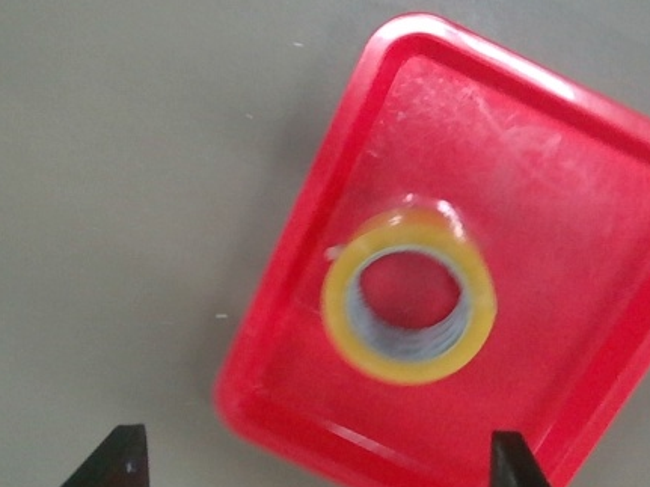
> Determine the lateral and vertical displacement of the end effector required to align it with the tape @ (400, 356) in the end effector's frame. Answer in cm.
right by 4 / down by 5
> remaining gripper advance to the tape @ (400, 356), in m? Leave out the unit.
0.23
